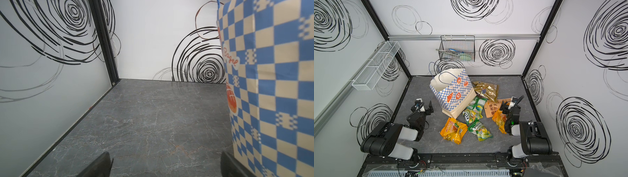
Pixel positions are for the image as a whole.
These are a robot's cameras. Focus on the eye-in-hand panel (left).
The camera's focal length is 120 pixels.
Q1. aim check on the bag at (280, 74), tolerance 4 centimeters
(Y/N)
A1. N

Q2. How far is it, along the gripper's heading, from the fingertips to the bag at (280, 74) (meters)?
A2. 0.016 meters

